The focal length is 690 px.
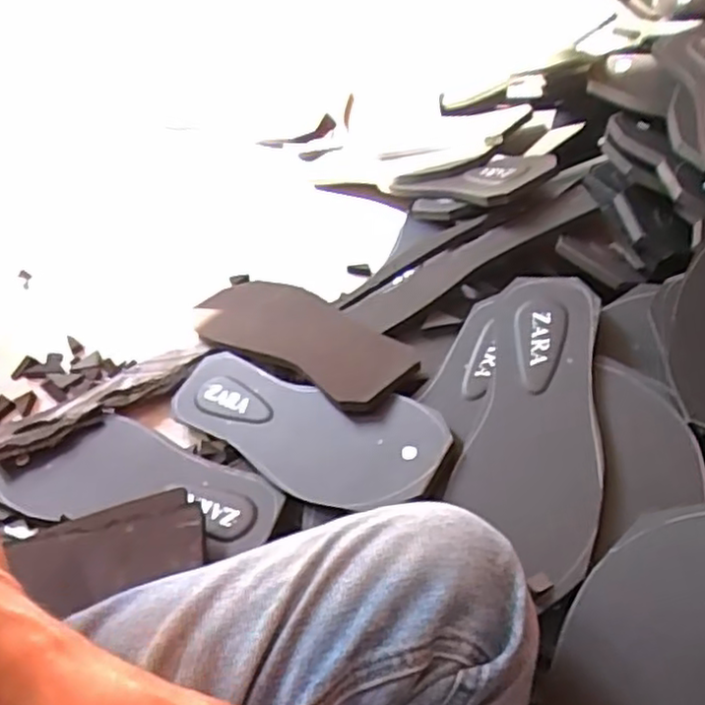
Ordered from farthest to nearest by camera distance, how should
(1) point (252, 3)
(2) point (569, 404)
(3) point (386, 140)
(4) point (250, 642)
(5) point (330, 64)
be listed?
(3) point (386, 140), (5) point (330, 64), (1) point (252, 3), (2) point (569, 404), (4) point (250, 642)

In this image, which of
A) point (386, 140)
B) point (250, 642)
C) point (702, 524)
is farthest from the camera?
point (386, 140)

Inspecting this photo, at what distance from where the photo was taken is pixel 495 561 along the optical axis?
0.34m

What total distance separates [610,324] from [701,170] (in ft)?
0.44

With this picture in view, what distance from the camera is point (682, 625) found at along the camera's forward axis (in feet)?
1.23

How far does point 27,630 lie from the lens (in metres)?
0.22

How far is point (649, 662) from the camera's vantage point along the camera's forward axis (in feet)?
1.23

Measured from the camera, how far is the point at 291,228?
1.03m

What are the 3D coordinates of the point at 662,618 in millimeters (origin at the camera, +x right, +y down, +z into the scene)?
(171, 147, 381)

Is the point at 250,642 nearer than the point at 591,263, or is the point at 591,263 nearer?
the point at 250,642

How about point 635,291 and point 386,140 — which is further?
point 386,140

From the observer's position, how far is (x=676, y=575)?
1.266ft

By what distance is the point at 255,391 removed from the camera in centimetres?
58.2

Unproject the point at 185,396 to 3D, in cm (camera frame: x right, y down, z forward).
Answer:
(-14.6, 3.8, 60.5)

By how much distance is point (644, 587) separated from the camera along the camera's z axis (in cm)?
39.2

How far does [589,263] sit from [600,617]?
0.28 metres

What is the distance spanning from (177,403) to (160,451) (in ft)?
0.18

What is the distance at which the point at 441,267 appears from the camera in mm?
624

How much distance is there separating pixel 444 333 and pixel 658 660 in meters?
0.29

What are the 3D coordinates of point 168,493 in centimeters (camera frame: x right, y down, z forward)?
(-13.5, 10.4, 50.6)

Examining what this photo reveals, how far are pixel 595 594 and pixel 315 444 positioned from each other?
22.3cm

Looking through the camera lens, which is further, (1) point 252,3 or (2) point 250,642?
(1) point 252,3

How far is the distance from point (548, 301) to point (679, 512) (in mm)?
186
